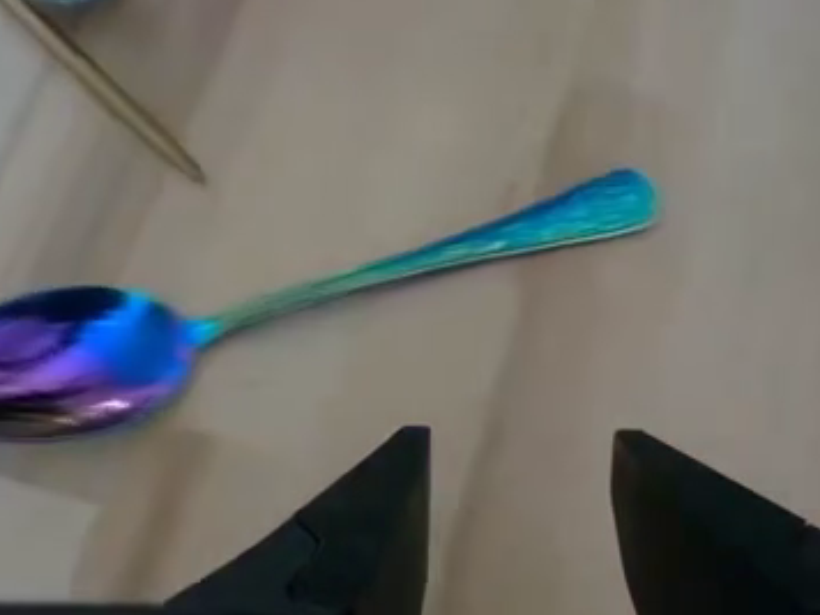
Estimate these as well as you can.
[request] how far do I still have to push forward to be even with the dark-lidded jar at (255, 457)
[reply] dark-lidded jar not found
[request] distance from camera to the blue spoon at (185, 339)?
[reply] 20.1 centimeters
